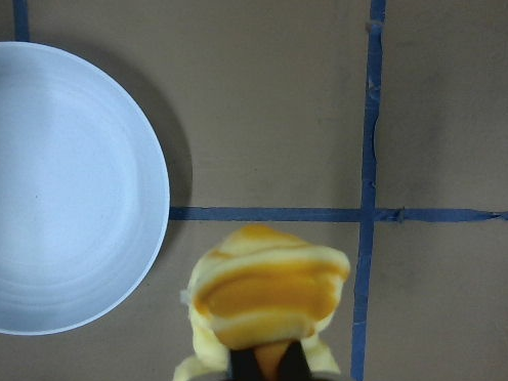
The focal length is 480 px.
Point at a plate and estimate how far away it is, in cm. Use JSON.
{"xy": [34, 185], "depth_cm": 34.9}
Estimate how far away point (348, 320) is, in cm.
36.3
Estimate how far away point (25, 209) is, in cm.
35.3
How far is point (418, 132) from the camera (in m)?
0.336
